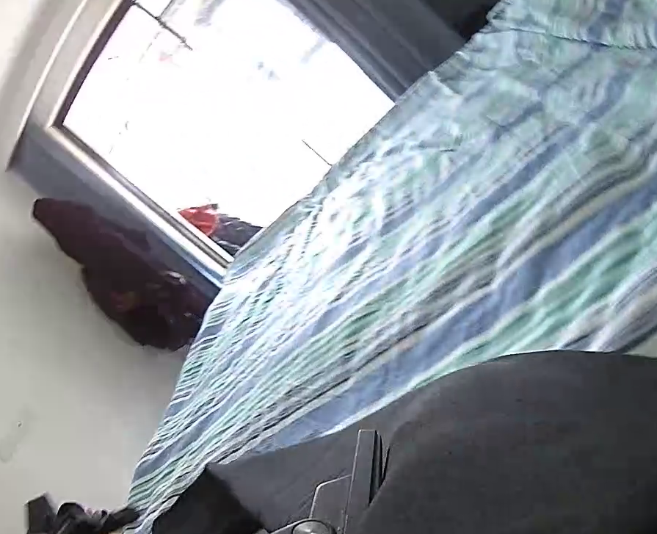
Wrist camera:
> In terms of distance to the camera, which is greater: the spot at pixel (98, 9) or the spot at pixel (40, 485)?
the spot at pixel (98, 9)
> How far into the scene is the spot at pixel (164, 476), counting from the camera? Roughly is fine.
approx. 0.8 m
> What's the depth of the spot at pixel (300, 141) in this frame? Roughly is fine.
approx. 3.2 m
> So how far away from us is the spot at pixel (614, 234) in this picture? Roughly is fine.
approx. 0.3 m
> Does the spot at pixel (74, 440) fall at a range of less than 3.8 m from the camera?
yep
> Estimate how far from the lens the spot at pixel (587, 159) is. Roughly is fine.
approx. 0.4 m
